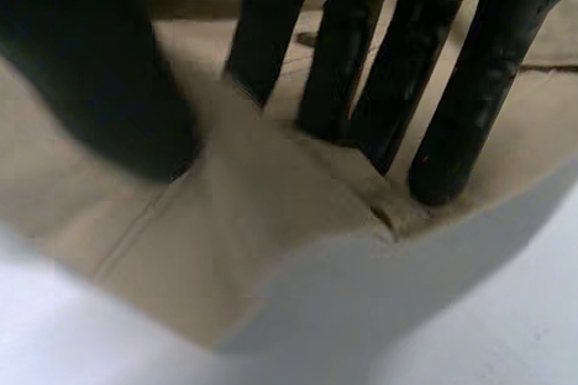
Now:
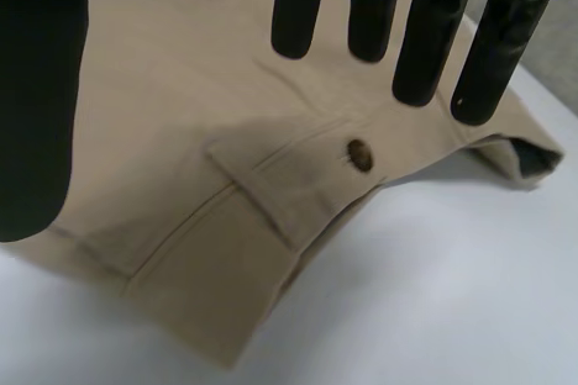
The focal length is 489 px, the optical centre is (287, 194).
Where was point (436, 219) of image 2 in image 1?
[571, 217]
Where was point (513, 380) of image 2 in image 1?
out of view
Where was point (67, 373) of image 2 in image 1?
out of view
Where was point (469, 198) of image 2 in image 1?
out of view
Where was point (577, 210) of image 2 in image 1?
out of view
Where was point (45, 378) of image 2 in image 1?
out of view
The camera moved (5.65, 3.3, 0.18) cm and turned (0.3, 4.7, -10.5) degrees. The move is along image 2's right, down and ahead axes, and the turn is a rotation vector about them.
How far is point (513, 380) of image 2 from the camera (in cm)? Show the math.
Same point in image 1: out of view, so can't triangulate
Depth ≈ 29.4 cm
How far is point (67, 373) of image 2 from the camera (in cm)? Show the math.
Same point in image 1: out of view, so can't triangulate
Depth ≈ 20.2 cm
